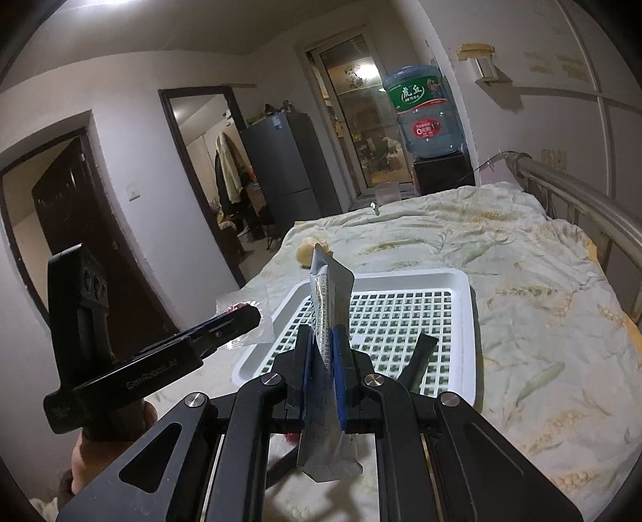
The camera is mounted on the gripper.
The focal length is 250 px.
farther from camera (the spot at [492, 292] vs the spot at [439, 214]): The spot at [439, 214].
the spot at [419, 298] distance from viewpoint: 36 centimeters.
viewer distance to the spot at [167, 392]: 36 centimeters.
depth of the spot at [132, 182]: 117 centimeters.
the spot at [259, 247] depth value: 352 centimeters.
